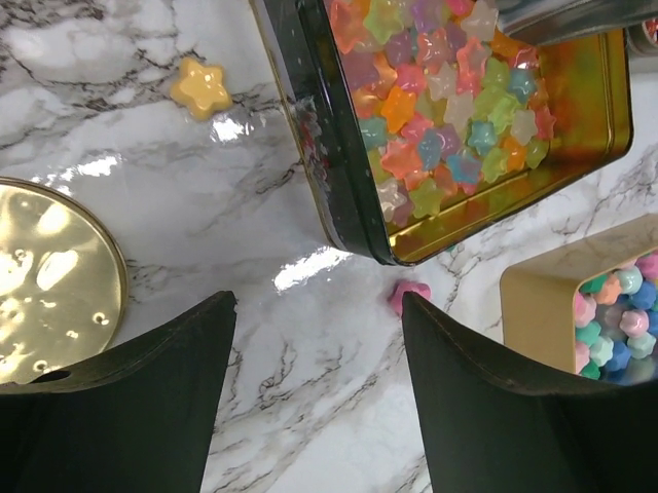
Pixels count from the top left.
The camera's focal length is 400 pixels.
[request] In this view, are the fingertips located to the left of the gold round lid? Yes or no?
[reply] No
[request] Spatially speaking, is the pink candy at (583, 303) on the right-hand side of the gripper? Yes or no?
[reply] Yes
[request] Does a forward translation of 0.8 inches carry the gripper's fingertips past the point level with the gold round lid? Yes or no?
[reply] Yes
[request] Would the fingertips overshoot the level of the pink candy were the gripper moved 5.1 inches forward along its axis? Yes or no?
[reply] Yes
